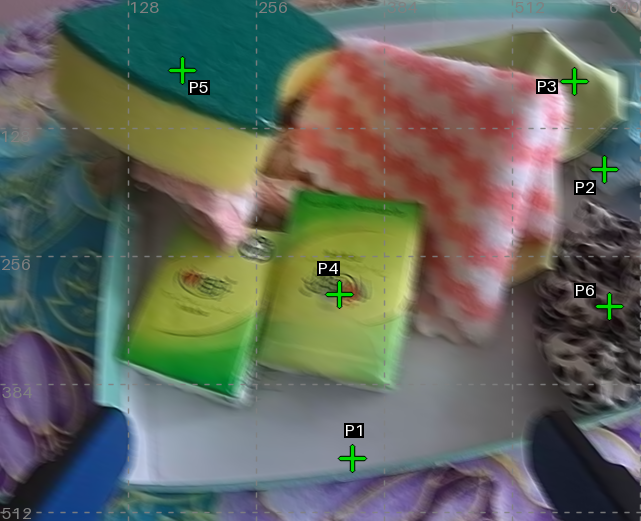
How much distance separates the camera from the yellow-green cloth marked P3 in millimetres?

185 mm

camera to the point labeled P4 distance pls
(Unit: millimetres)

154 mm

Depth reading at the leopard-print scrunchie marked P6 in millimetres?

138 mm

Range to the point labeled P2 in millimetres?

184 mm

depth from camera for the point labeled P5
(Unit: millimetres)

120 mm

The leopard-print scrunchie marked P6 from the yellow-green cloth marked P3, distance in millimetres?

110 mm

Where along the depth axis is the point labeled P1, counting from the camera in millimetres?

156 mm

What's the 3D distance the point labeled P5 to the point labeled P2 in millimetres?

177 mm

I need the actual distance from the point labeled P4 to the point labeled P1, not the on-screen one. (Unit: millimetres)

58 mm

